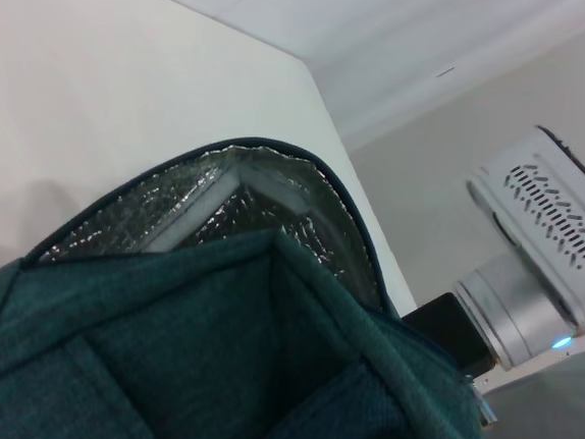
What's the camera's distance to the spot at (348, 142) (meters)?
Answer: Estimated at 1.532 meters.
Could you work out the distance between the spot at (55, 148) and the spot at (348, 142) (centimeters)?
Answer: It comes to 119.5 centimeters.
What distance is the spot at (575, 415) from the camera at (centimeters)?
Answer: Looks like 84.2 centimeters.
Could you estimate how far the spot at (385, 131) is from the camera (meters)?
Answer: Close to 1.608 meters.
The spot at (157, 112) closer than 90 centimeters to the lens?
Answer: Yep.
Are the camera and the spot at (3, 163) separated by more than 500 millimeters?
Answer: Nope.
